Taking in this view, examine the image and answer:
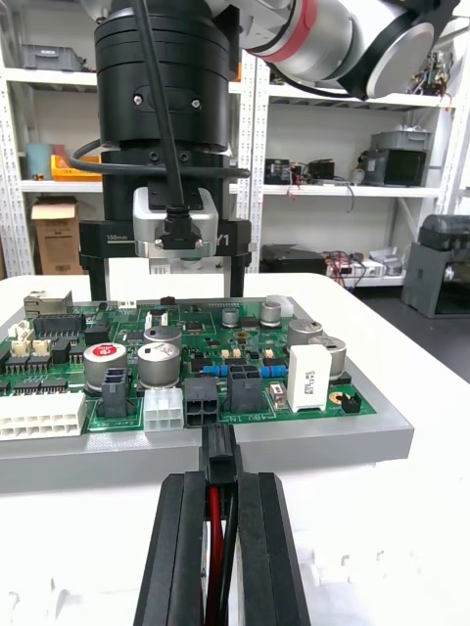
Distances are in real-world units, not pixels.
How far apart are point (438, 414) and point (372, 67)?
0.357m

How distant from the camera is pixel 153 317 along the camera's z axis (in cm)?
24.6

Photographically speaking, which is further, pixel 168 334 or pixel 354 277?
pixel 354 277

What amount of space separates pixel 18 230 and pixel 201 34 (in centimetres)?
229.5

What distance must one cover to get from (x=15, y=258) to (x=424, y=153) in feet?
8.544

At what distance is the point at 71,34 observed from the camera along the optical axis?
2.299 metres

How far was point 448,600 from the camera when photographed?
217 millimetres

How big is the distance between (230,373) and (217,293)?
0.572 meters

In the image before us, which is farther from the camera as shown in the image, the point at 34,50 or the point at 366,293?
the point at 366,293

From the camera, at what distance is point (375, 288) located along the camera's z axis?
8.954 ft

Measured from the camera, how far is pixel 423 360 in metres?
0.524

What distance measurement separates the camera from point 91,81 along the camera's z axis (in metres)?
2.024

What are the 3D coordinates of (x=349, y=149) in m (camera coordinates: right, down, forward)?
(0.852, -1.183, 2.775)

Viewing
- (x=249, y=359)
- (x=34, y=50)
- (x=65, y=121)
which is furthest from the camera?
(x=65, y=121)

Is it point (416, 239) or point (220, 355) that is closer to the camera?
point (220, 355)

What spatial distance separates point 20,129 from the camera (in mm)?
2240

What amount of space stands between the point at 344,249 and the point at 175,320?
283.8 centimetres

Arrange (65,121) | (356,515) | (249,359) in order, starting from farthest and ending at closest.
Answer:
(65,121)
(249,359)
(356,515)

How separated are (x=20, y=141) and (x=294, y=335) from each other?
2610 millimetres

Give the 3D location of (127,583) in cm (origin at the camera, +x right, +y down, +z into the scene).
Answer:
(-4.3, 11.2, 15.6)

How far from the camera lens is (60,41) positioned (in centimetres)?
230.0

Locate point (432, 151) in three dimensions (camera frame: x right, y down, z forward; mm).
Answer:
(1338, -1074, 2539)

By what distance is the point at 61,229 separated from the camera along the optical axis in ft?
7.293
